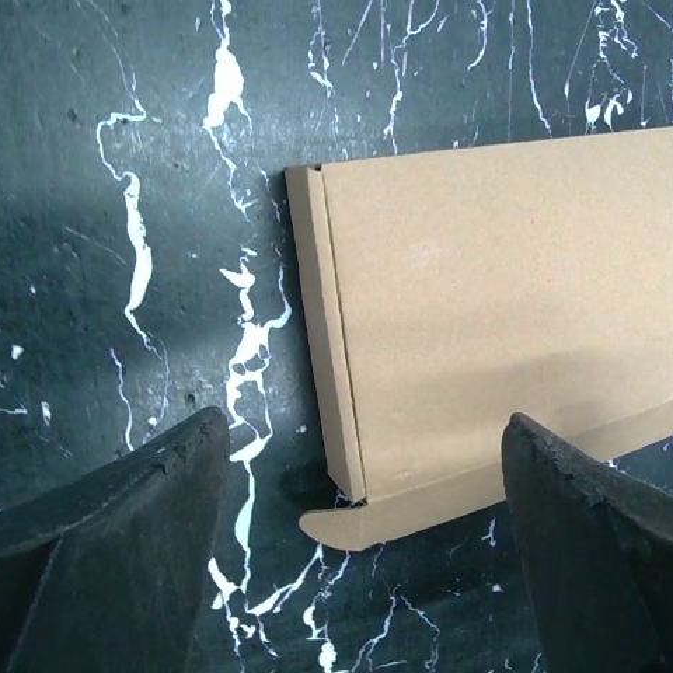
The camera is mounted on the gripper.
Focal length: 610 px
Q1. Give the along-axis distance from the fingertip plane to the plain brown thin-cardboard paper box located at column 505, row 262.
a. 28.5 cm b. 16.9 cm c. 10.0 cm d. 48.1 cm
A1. c

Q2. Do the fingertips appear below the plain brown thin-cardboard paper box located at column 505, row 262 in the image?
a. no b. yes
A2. b

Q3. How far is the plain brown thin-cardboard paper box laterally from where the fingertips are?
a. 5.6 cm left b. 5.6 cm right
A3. b

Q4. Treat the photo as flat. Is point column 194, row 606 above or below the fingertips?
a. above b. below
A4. b

